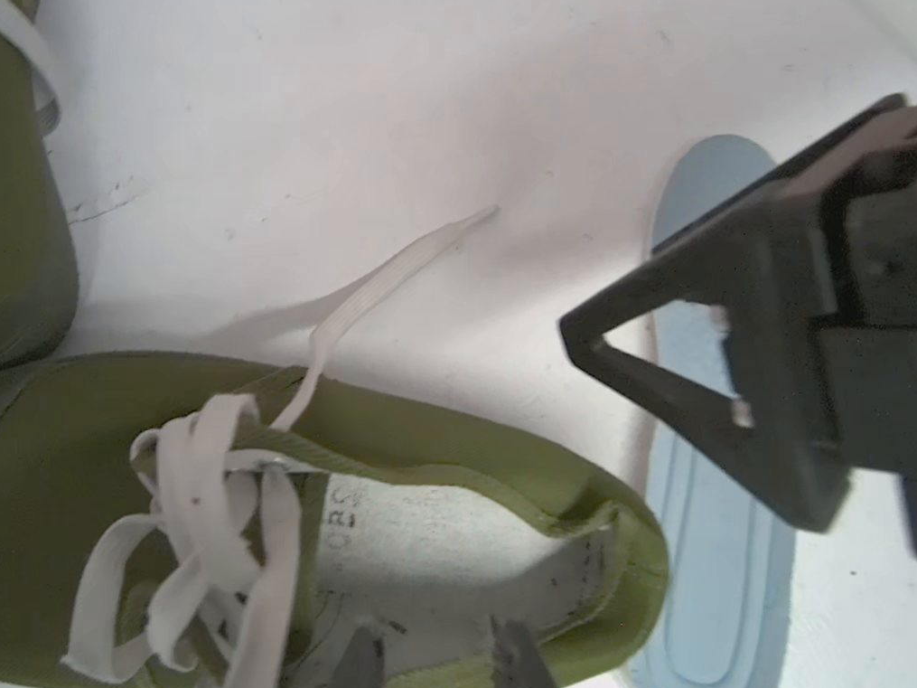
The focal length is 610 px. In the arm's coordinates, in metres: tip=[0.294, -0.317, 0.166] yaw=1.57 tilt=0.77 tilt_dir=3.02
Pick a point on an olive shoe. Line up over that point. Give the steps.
Olive shoe: pixel (73, 496)
Where the gripper would land: (346, 535)
Error right in the picture: about -0.091 m
Error up in the picture: about 0.015 m
Picture right, in the arm's axes = (cos(yaw), sin(yaw)) = (cos(1.57), sin(1.57)) = (0.001, 1.000)
Picture up, in the arm's axes = (-sin(yaw), cos(yaw)) = (-1.000, 0.001)
Move = error right * picture right + error up * picture up = -0.091 * (0.001, 1.000) + 0.015 * (-1.000, 0.001) = (-0.015, -0.091) m
Goal = tip + move = (0.294, -0.317) + (-0.015, -0.091) = (0.279, -0.408) m
Distance to move = sqrt((-0.015)^2 + (-0.091)^2) = 0.092 m
Lined up before the move (within 0.02 m)? 0.092 >= 0.02, so no
